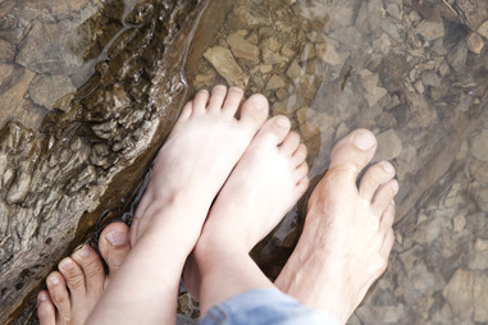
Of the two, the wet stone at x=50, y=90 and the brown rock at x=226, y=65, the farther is the brown rock.
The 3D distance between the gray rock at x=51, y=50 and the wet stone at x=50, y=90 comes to 4.1 cm.
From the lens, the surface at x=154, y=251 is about 82.9 cm away.
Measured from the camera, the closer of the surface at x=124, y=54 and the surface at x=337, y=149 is the surface at x=124, y=54.
